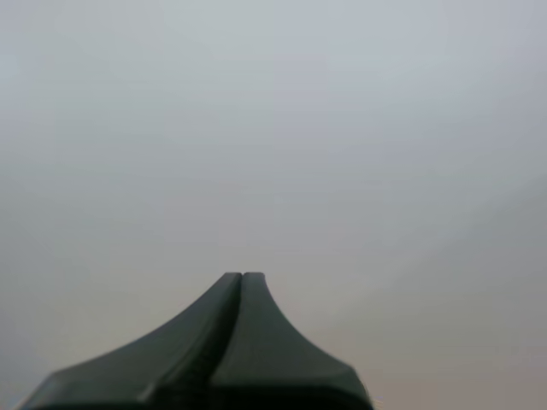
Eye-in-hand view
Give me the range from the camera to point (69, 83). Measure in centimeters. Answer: Close to 46.3 centimeters.
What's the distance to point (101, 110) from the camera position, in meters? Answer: About 0.463 meters from the camera.
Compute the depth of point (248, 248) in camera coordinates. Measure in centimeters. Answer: The camera is 46.6 centimeters from point (248, 248).
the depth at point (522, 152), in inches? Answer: Roughly 17.1 inches.
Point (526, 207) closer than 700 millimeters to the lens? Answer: Yes
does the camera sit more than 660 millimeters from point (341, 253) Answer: No
